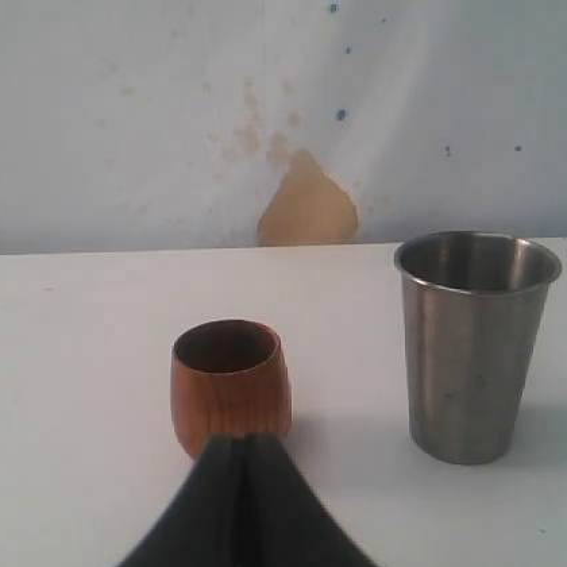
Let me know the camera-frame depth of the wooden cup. around 38.3cm
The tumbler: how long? around 14.3cm
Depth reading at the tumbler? around 35.7cm
